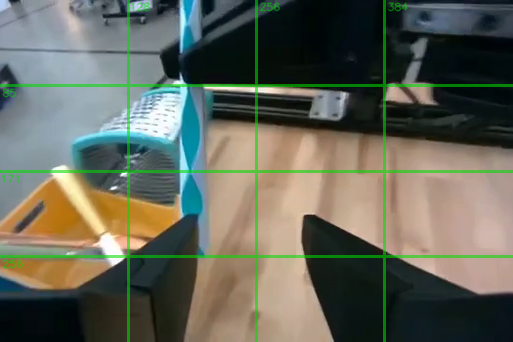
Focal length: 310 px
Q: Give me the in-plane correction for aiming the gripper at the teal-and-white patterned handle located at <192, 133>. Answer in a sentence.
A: The in-plane displacement between the gripper axis and the teal-and-white patterned handle located at <192, 133> amounts to 0.9 inches left and 1.1 inches up.
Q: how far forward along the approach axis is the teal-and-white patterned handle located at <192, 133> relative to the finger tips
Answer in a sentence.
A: Looking down the gripper's axis, the fingertips are behind the teal-and-white patterned handle located at <192, 133> by 0.8 inches.
